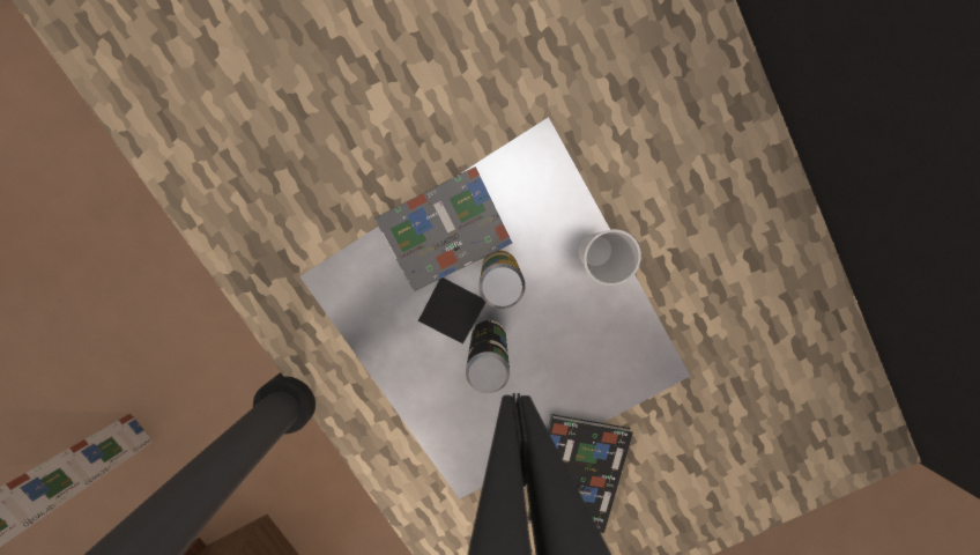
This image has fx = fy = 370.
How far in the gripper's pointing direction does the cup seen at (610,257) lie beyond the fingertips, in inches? 16.4 inches
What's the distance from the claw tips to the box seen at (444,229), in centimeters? 40.1 centimeters
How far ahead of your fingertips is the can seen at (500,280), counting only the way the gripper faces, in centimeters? 29.0 centimeters
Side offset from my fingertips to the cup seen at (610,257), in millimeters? right 168 millimeters
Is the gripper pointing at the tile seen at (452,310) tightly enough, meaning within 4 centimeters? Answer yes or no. no
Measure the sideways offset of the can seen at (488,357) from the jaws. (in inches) left 0.4 inches
